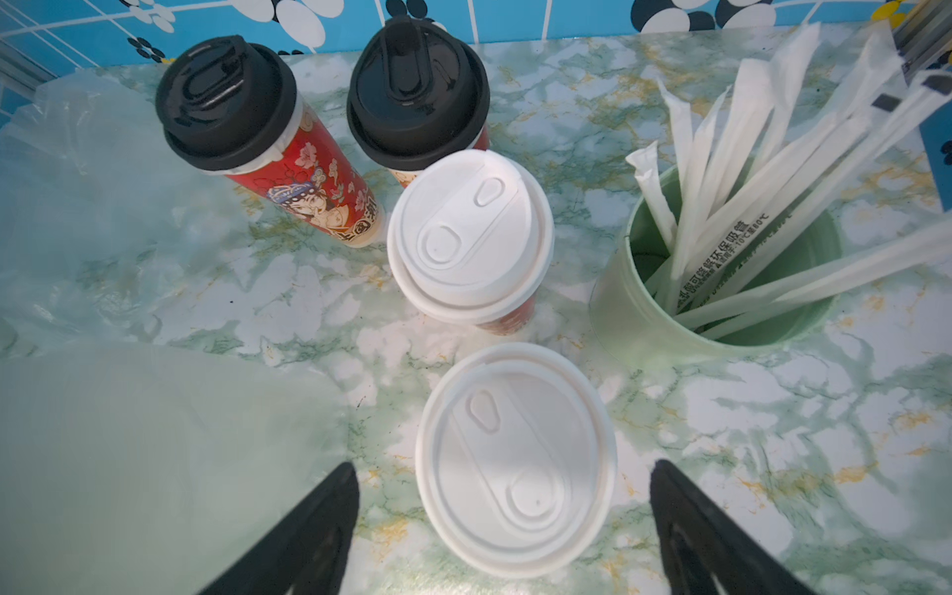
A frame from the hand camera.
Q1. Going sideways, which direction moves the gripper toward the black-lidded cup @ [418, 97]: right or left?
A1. left

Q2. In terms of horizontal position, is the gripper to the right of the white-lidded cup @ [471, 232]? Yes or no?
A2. yes

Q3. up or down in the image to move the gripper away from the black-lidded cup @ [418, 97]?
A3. down

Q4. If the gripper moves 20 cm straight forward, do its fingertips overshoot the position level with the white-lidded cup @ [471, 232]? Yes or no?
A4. yes

